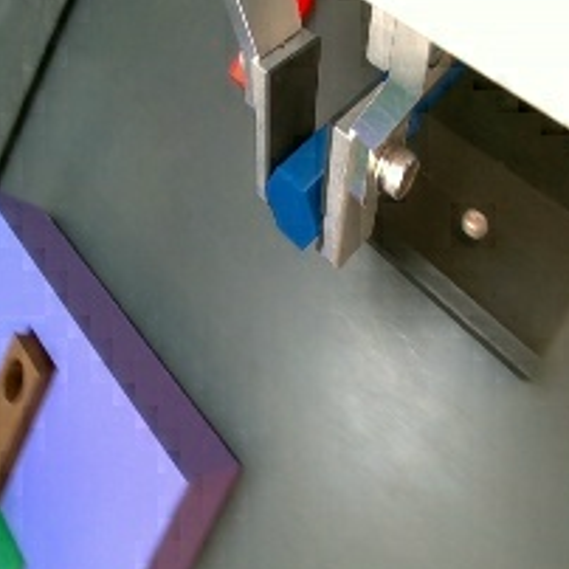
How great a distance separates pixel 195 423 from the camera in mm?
252

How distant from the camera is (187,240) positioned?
0.290 m

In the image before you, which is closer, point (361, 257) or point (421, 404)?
point (421, 404)

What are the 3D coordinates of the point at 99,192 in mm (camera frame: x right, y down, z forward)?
(-138, -51, 330)

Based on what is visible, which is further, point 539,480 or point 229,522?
point 229,522

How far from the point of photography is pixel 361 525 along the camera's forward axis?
22.2cm

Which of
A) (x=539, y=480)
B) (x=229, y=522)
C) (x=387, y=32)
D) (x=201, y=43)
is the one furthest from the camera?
(x=201, y=43)

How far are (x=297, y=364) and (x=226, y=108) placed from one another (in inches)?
5.31

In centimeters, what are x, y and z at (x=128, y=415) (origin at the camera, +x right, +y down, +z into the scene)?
(-8.0, 5.1, 22.5)

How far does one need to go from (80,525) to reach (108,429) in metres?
0.042

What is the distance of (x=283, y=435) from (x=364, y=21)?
18.4cm

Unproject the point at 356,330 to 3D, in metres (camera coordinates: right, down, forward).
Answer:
(0.038, 0.019, 0.235)

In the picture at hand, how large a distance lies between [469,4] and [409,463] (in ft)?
0.591

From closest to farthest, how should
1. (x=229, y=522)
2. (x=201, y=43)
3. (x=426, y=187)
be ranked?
(x=426, y=187), (x=229, y=522), (x=201, y=43)

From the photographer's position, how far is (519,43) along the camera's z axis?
67 mm

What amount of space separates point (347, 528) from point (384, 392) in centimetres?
5.6

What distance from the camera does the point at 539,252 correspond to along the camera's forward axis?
0.197 m

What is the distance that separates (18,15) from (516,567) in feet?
1.444

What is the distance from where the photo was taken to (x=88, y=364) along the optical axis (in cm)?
24.1

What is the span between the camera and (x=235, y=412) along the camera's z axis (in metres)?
0.260

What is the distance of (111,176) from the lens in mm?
327

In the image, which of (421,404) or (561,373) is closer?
(561,373)

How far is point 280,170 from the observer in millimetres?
140
